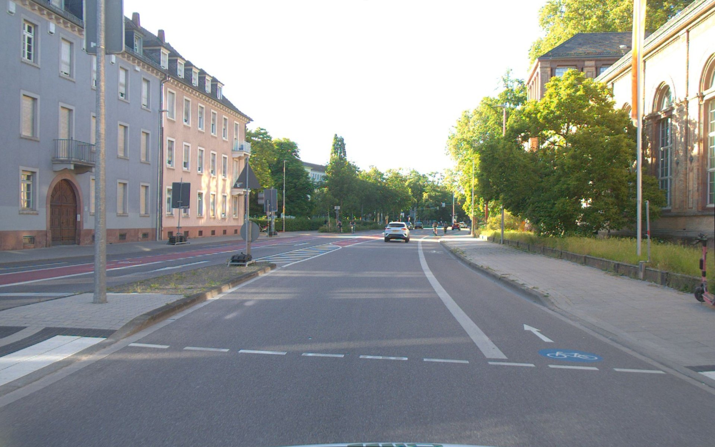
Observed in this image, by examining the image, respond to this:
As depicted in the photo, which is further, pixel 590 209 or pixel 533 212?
pixel 533 212

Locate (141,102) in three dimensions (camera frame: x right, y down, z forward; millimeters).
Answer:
(-14600, -7341, 39556)

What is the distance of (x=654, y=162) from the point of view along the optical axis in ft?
98.1

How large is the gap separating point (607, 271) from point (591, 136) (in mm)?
9900

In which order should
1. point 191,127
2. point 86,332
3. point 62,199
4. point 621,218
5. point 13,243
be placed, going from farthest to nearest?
point 191,127 > point 62,199 > point 13,243 > point 621,218 > point 86,332

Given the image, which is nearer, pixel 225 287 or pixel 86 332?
pixel 86 332

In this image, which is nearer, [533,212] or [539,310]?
[539,310]

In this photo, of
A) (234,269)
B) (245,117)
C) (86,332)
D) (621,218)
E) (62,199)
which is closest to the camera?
(86,332)

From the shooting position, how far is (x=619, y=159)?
80.2ft

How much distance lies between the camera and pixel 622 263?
678 inches

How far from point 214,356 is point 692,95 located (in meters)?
25.2

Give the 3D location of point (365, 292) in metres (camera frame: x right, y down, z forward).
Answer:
(0.05, 1.49, 12.98)

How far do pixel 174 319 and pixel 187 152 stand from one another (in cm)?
4066

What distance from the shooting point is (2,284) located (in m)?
14.5

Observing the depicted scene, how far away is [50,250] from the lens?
29.7 metres

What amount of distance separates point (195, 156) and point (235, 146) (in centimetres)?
1041

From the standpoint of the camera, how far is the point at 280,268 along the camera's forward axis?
60.3 feet

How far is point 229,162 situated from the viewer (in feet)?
185

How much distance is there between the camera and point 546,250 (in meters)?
27.0

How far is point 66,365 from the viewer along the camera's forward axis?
6.04 metres

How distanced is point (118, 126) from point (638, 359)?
3547cm

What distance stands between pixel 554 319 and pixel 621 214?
1804 cm

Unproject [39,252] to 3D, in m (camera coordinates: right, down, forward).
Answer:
(-15.26, 1.47, 28.32)
